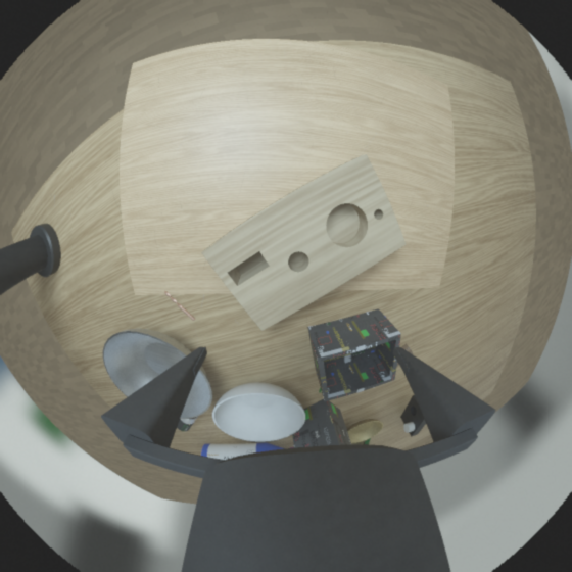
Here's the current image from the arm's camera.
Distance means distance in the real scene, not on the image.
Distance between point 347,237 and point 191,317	8.6 inches
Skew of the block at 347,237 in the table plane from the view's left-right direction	31°
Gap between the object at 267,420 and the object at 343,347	1.5 inches
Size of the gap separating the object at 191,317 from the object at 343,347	6.0 inches
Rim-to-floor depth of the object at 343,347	2.3 inches
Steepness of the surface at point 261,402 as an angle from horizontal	1°
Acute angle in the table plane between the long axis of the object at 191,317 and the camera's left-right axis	50°
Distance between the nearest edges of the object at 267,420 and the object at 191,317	4.5 inches
